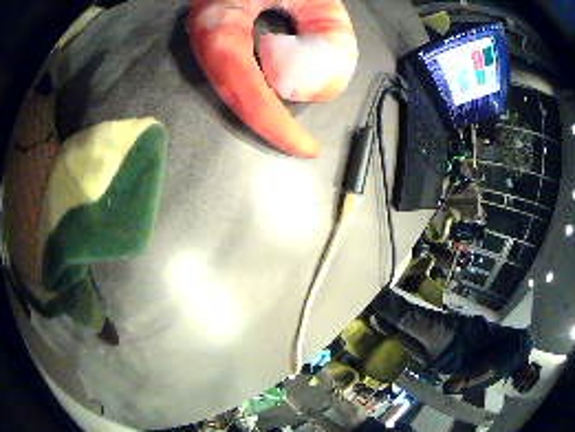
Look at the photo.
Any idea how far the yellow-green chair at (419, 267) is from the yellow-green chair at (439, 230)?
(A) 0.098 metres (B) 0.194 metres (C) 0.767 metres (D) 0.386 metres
(C)
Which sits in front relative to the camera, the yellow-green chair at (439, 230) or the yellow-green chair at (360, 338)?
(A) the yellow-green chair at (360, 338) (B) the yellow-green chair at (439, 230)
(A)
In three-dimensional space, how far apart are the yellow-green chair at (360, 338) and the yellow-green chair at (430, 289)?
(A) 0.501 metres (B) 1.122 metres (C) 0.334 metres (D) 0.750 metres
(B)
